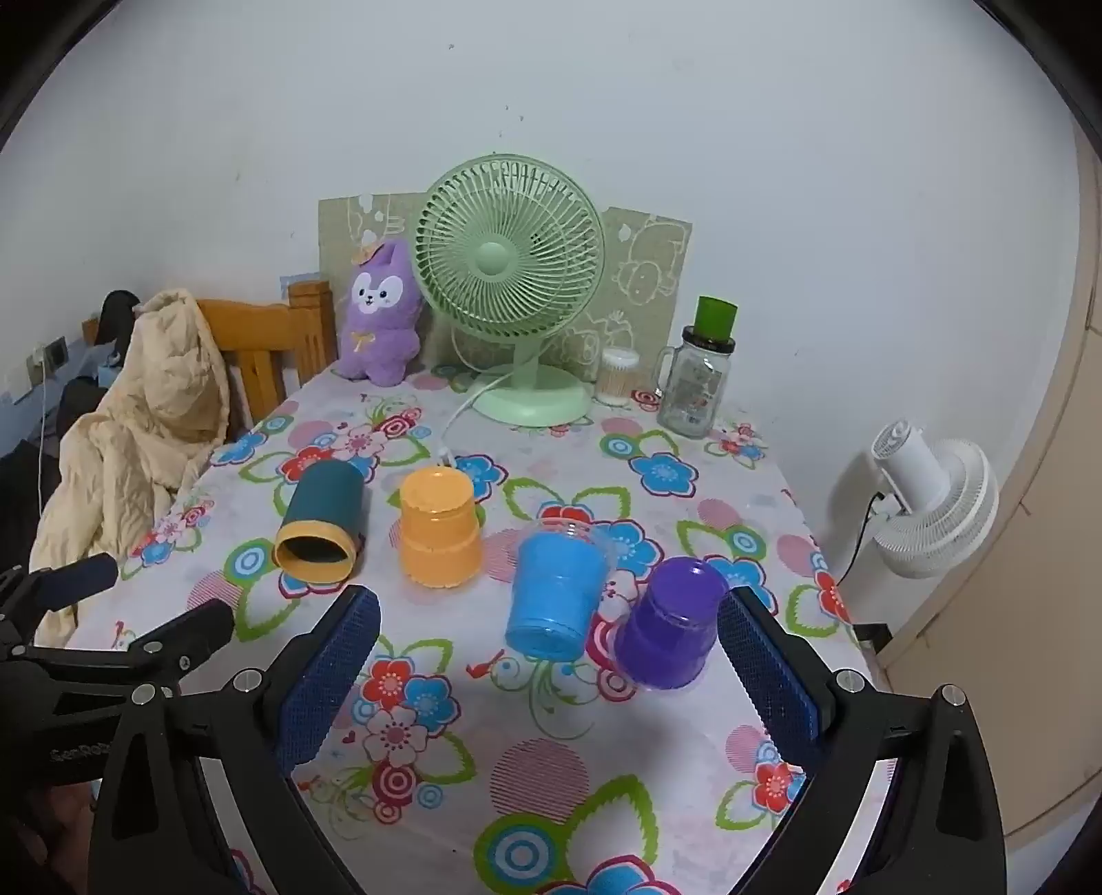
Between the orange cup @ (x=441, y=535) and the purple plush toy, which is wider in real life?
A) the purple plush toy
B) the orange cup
A) the purple plush toy
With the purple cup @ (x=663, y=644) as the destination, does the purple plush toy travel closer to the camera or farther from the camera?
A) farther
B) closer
B) closer
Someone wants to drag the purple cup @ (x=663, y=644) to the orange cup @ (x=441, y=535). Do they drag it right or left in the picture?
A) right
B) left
B) left
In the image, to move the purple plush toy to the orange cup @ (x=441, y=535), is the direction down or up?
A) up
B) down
B) down
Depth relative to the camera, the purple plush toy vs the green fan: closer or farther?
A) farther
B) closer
A) farther
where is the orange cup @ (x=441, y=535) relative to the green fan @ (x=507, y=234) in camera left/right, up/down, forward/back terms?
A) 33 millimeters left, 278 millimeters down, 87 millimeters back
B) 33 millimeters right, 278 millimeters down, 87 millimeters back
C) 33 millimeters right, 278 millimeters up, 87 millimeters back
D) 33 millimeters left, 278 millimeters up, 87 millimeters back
A) 33 millimeters left, 278 millimeters down, 87 millimeters back
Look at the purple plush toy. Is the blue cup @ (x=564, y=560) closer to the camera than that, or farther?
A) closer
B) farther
A) closer
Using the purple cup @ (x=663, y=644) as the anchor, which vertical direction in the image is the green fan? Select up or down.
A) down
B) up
B) up
